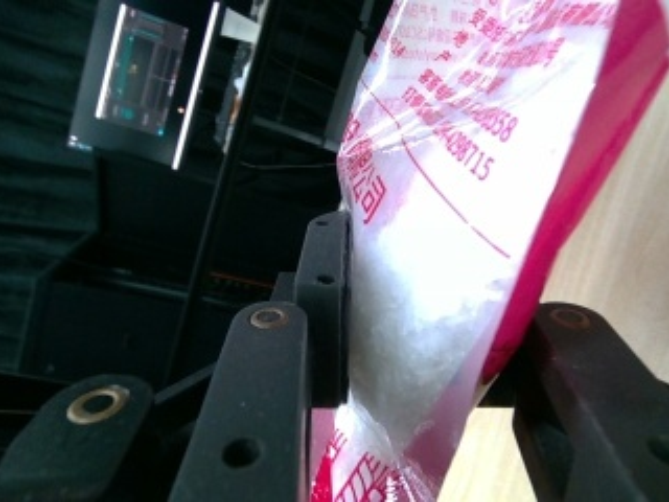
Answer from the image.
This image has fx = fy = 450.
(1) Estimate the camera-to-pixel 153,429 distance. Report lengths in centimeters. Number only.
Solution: 6.2
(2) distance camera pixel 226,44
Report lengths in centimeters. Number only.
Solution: 160.9
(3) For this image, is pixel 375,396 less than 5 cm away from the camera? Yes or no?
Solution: No
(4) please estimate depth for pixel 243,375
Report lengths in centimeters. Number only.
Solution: 6.3
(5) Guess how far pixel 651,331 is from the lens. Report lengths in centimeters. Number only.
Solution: 16.7
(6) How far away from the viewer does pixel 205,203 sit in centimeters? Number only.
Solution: 177.0
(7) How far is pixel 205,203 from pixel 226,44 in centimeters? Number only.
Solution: 57.9
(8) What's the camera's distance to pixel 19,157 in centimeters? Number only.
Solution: 195.8
